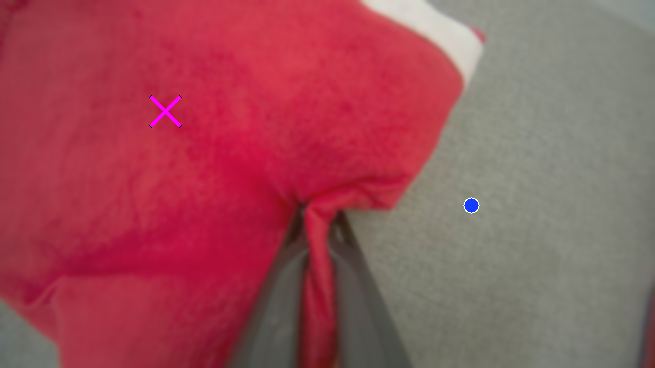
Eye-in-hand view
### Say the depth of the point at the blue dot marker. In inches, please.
4.5 inches

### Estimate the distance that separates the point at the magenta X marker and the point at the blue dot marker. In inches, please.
5.5 inches

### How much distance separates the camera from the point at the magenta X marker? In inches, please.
4.0 inches

